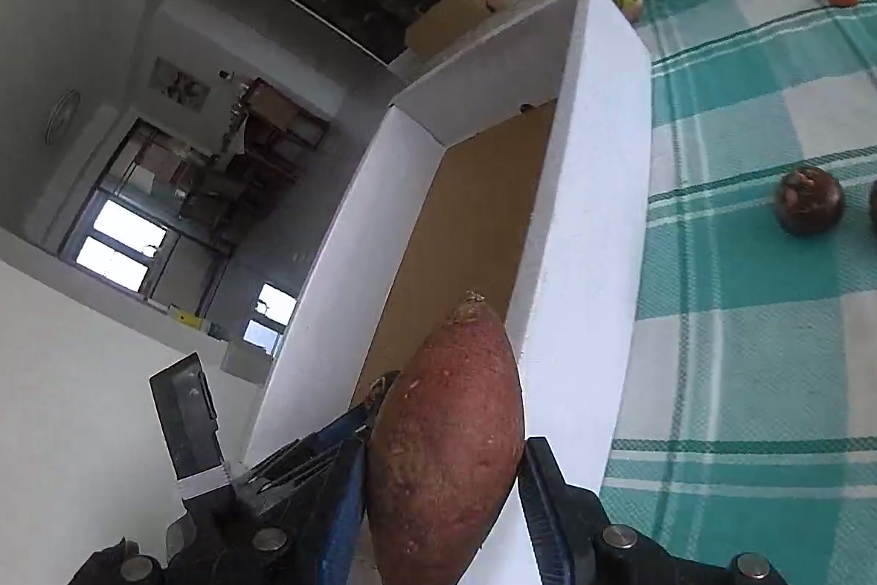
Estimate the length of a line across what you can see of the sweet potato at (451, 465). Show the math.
Actual size ≈ 3.7 cm
Edges: (374, 429), (508, 492)
Size in the image = √((508 − 374)² + (492 − 429)²) = 148 px
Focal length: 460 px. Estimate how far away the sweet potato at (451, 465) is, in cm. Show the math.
Distance = focal length × actual size / size in the image = 460 × 3.7 / 148 = 11.5 cm
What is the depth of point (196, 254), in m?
4.799
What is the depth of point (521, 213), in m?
0.400
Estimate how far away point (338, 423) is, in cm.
30.6
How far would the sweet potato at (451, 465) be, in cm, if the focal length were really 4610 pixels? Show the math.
Distance = focal length × actual size / size in the image = 4610 × 3.7 / 148 = 115.2 cm
